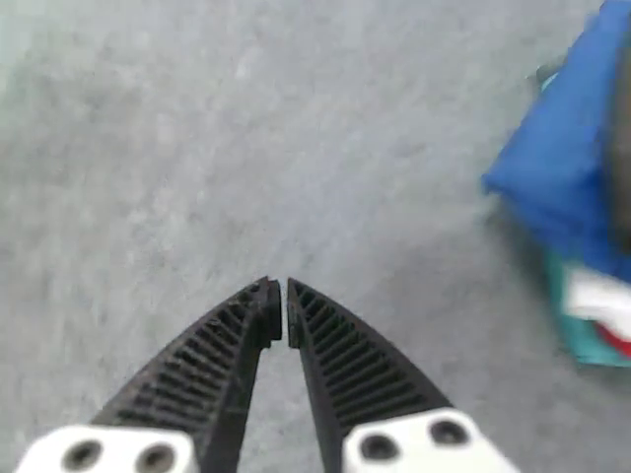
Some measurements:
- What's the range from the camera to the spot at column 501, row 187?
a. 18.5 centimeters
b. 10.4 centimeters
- a. 18.5 centimeters
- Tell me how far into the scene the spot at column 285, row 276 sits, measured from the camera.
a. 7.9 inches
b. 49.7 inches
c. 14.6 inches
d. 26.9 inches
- a. 7.9 inches
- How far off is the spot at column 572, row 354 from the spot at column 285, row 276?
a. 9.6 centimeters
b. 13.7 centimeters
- b. 13.7 centimeters
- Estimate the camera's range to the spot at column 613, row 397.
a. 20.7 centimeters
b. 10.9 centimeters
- a. 20.7 centimeters
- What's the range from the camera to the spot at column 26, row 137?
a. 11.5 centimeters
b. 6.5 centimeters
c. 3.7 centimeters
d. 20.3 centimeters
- d. 20.3 centimeters
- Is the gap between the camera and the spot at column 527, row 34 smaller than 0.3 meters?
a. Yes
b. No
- a. Yes
